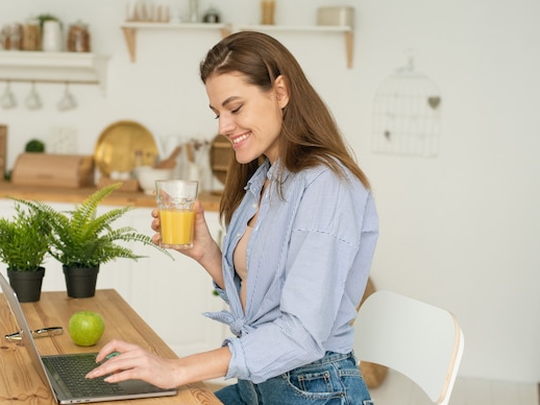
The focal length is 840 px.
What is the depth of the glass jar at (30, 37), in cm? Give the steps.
Edge pixels: (30, 21), (30, 50)
True size ≈ 16.1 cm
Apparent size = 50 − 21 = 29 px
Distance = focal length × true size ÷ apparent size = 840 × 16.1 ÷ 29 = 466.3 cm
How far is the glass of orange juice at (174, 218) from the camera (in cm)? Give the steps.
Edge pixels: (176, 179), (176, 249)
True size ≈ 15.8 cm
Apparent size = 249 − 179 = 70 px
Distance = focal length × true size ÷ apparent size = 840 × 15.8 ÷ 70 = 189.6 cm
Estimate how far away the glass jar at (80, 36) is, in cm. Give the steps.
Edge pixels: (79, 21), (79, 52)
True size ≈ 16.8 cm
Apparent size = 52 − 21 = 31 px
Distance = focal length × true size ÷ apparent size = 840 × 16.8 ÷ 31 = 455.2 cm
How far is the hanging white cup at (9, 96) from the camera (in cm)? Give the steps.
Edge pixels: (7, 81), (15, 106)
True size ≈ 15.2 cm
Apparent size = √((15 − 7)² + (106 − 81)²) = 26 px
Distance = focal length × true size ÷ apparent size = 840 × 15.2 ÷ 26 = 491.1 cm
